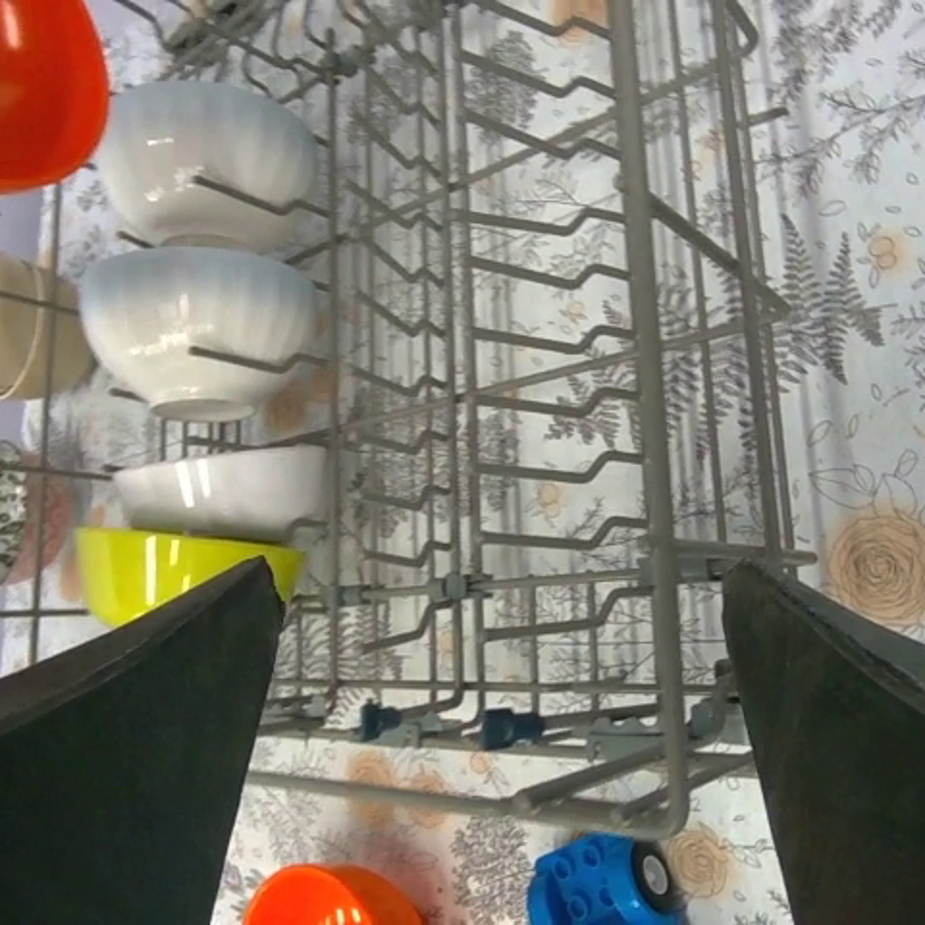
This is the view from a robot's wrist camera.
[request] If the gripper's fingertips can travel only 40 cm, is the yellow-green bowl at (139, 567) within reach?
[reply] yes
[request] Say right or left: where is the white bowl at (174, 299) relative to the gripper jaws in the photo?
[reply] left
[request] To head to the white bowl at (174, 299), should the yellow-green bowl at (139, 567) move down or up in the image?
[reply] up
